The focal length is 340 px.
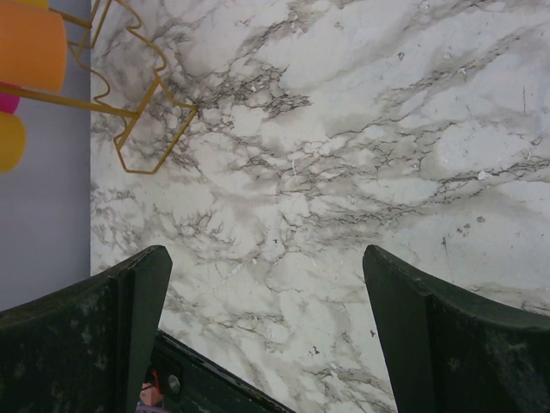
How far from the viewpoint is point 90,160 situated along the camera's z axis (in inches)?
28.32

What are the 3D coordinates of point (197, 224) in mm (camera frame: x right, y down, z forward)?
(-123, 25, 516)

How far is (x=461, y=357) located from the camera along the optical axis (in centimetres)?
6.8

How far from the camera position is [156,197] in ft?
1.890

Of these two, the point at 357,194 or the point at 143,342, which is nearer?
the point at 143,342

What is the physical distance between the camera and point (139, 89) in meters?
0.589

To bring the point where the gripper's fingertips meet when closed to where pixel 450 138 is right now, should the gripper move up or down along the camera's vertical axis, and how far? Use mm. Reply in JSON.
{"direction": "up", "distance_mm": 82}

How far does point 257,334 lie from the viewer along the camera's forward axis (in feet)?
1.488

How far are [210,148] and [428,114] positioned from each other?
29.5 centimetres

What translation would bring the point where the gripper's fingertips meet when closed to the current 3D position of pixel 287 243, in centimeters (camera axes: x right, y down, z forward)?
(1.8, 2.2, 26.4)

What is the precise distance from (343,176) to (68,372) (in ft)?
1.038

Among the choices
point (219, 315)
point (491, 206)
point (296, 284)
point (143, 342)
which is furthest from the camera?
point (219, 315)

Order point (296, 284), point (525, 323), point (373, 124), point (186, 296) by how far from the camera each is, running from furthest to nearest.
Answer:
point (186, 296) > point (296, 284) > point (373, 124) > point (525, 323)

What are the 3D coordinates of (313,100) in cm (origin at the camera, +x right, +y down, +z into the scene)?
(4.0, -12.2, 37.8)

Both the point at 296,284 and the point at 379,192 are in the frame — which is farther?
the point at 296,284

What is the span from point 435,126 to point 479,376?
28.3cm

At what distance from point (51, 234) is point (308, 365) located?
0.629m

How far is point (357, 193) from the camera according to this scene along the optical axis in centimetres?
35.4

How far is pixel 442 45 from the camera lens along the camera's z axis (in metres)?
0.295

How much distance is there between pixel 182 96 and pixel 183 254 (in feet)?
0.809

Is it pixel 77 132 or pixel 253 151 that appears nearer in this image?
pixel 253 151

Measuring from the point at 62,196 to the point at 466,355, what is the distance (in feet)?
2.739

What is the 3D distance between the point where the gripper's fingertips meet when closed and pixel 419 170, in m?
0.222

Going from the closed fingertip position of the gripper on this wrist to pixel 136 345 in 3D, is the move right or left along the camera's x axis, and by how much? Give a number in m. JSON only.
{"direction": "left", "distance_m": 0.042}

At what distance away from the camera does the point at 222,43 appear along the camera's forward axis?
0.459 m

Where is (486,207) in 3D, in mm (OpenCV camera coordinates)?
(177, -1, 282)

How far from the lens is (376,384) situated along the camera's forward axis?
0.353 m
